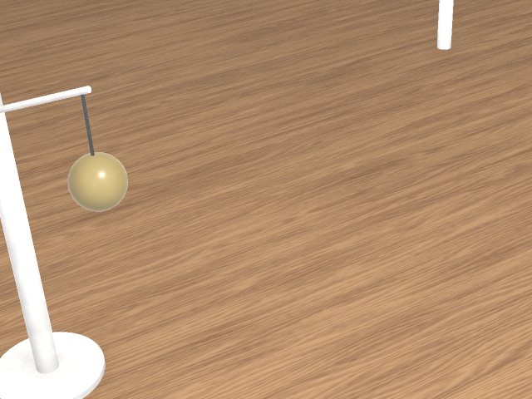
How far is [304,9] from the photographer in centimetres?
210.3

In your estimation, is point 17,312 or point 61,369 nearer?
point 61,369

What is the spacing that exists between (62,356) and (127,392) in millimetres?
97

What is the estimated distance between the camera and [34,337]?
1.018m

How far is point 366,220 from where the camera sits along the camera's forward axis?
131.6 cm

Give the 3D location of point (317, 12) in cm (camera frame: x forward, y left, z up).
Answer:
(207.9, -11.8, 42.5)

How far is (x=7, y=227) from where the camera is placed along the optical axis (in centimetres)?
94.4

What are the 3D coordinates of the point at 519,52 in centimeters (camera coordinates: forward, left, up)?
(182.0, -50.5, 29.2)

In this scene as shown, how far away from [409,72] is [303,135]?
0.326 metres

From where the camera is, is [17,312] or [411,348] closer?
[411,348]

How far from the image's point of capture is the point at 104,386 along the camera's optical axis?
1.042 metres

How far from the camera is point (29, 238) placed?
3.153ft

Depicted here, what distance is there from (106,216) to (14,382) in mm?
377

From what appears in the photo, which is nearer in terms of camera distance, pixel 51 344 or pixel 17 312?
pixel 51 344

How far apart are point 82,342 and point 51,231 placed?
0.945 ft

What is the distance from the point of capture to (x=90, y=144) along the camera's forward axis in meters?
0.850

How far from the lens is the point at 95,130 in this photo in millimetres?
1616

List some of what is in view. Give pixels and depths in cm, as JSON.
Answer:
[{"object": "ball", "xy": [97, 181], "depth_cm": 84.4}]
